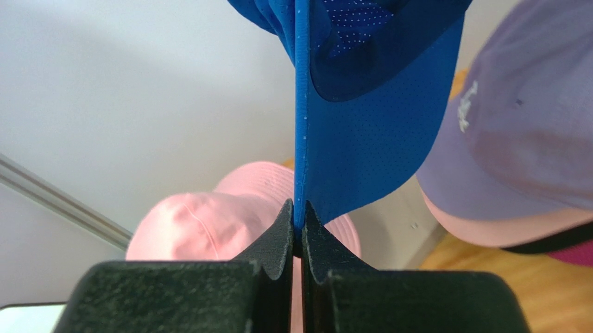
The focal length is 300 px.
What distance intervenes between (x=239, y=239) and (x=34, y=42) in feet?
1.513

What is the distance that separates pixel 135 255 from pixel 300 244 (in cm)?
22.4

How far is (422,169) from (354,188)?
18.6 centimetres

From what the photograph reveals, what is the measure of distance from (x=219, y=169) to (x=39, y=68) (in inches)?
13.23

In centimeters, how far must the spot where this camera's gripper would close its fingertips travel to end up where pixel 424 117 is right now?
11.3

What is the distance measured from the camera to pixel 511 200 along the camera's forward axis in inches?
10.15

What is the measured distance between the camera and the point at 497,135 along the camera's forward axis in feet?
0.744

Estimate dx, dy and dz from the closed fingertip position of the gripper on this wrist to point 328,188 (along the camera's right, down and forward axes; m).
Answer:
(0.016, -0.008, 0.024)

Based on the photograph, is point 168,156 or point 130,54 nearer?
point 130,54

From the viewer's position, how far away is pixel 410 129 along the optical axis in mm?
199

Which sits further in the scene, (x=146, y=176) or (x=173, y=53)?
(x=146, y=176)

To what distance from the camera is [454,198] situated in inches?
12.16

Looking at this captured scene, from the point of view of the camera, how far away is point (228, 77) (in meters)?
0.518

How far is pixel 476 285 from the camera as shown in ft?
0.105

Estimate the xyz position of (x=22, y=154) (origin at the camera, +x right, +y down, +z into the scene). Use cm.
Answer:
(-51.8, -2.7, 55.4)

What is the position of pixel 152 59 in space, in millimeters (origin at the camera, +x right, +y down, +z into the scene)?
(-239, -176, 480)

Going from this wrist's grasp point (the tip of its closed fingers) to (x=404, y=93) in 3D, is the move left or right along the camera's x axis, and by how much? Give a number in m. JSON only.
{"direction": "right", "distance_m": 0.066}

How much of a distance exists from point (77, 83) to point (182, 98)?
6.42 inches

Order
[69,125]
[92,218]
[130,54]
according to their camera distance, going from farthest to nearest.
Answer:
1. [92,218]
2. [69,125]
3. [130,54]

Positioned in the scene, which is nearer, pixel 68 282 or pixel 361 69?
pixel 361 69

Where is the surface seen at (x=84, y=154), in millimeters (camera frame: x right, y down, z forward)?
(-415, -29, 572)

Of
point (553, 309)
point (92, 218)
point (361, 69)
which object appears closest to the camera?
point (361, 69)

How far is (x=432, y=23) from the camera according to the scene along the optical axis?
184 mm

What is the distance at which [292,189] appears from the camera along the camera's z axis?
1.124 ft

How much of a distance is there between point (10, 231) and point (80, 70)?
0.320 meters

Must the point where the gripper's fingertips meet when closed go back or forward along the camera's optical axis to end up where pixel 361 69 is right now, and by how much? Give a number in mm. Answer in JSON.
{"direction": "forward", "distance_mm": 23}

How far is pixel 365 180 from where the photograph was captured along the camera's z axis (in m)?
0.192
